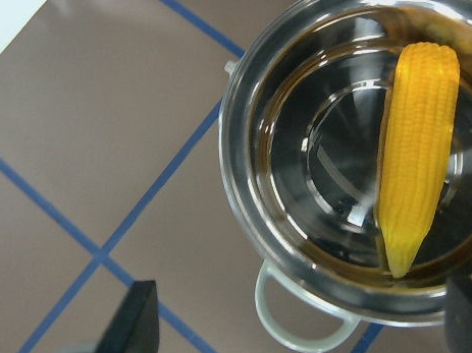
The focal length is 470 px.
I need the approach-axis distance from the fingertips to the pot handle located at 297,343. Measure in cm.
Answer:
13.7 centimeters
Is the corn located at 419,116 at a distance of less than 40 centimeters from the tips of the gripper fingers?
Answer:
yep
